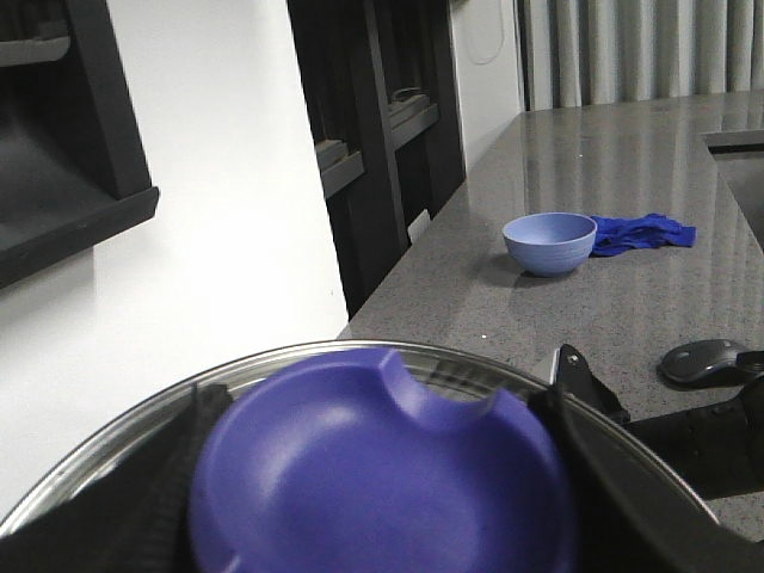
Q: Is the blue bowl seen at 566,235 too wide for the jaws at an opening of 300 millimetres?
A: No.
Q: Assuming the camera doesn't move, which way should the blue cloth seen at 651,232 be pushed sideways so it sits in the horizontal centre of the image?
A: Left.
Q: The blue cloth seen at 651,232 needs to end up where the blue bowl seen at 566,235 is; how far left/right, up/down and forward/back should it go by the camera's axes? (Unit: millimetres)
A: 148 millimetres left / 7 millimetres down / 18 millimetres back.
